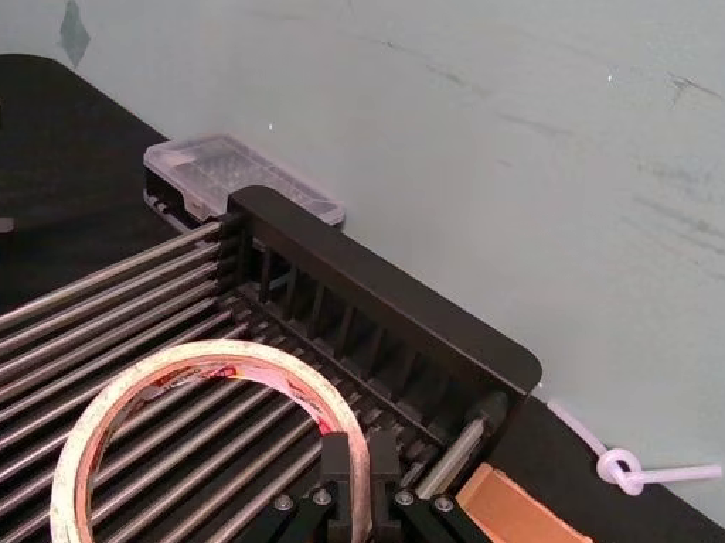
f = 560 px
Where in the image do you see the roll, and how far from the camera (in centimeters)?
column 196, row 440, 29 cm

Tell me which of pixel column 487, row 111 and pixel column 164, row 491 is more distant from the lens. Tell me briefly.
Pixel column 487, row 111 sits farther back.

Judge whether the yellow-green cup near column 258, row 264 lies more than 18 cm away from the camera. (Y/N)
I'd need a view that shows the yellow-green cup, and this one doesn't.

